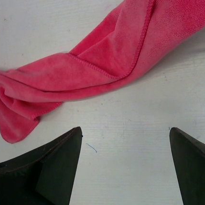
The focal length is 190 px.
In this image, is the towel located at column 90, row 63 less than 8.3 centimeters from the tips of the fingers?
nope

